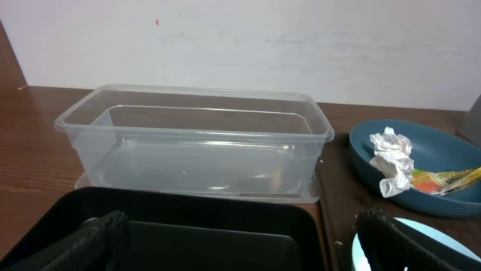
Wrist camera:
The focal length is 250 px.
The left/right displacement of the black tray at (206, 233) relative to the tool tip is 0.041 m to the left.
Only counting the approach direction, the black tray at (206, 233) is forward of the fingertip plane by 0.130 m.
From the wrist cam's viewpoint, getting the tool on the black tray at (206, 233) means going down.
